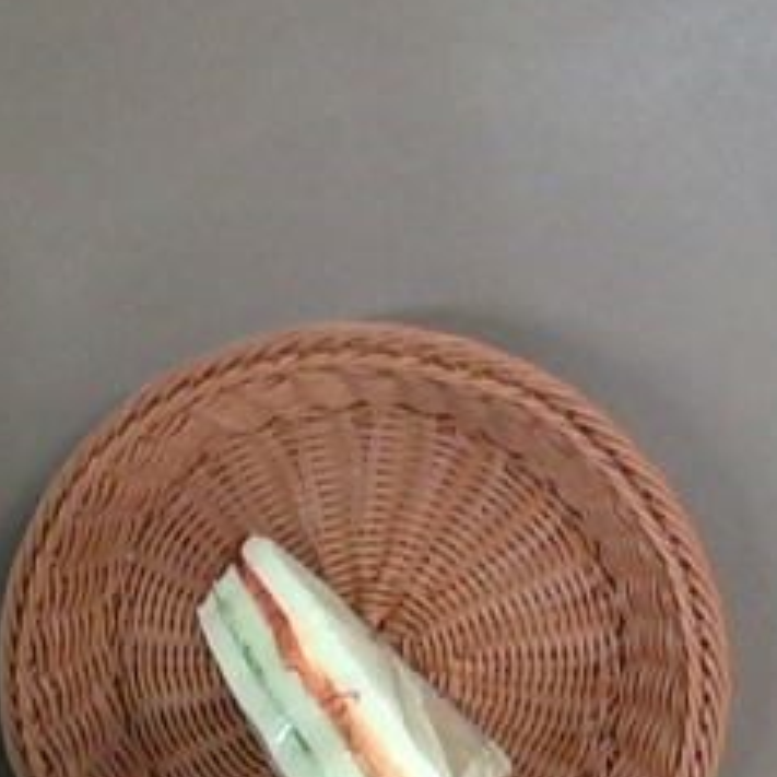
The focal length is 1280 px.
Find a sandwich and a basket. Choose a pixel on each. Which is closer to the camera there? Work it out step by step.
Sandwich: at (391, 772), depth ≈ 45.4 cm
Basket: at (457, 493), depth ≈ 53.7 cm
Comparison: 45.4 < 53.7
Closer: sandwich
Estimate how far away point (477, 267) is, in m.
0.533
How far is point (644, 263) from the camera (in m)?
0.530
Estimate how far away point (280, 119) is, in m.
0.525
